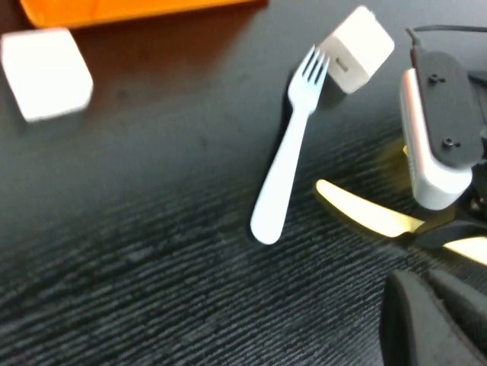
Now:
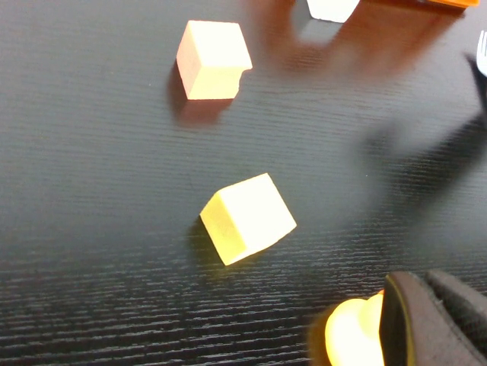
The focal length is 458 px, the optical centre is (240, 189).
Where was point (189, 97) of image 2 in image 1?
out of view
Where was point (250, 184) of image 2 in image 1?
out of view
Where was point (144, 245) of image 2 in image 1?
out of view
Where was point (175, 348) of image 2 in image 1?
out of view
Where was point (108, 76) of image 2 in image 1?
out of view
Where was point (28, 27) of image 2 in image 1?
out of view
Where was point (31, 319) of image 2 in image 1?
out of view
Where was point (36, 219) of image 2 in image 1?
out of view
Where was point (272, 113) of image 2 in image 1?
out of view
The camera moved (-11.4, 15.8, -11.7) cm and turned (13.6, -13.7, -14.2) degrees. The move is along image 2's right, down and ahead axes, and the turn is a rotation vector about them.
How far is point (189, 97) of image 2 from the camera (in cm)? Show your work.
Match in image 1: out of view, so can't triangulate
Estimated depth ≈ 32.2 cm
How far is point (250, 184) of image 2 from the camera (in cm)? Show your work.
Match in image 1: out of view, so can't triangulate
Estimated depth ≈ 26.4 cm
